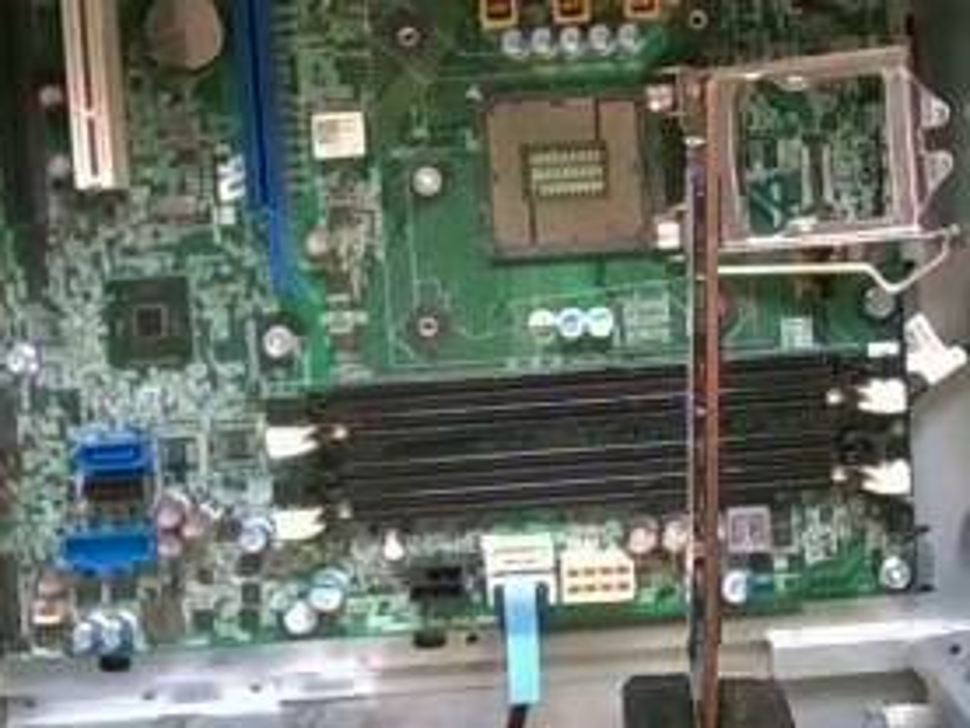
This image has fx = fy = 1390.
**Confirm or deny: the processor chip at 572,190 is wider than 7 cm.
A) No B) Yes**
A

